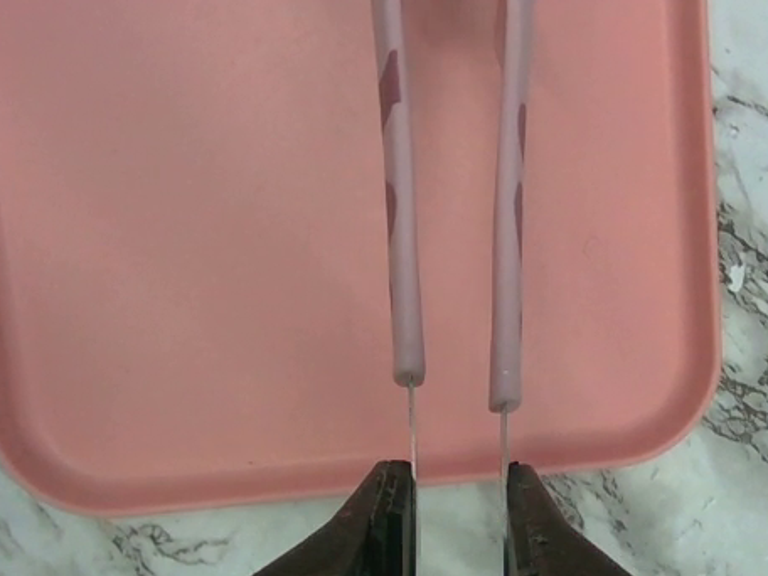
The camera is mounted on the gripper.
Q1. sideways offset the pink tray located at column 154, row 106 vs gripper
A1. 9.3 centimeters left

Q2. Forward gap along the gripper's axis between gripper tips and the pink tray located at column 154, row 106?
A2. 11.9 centimeters

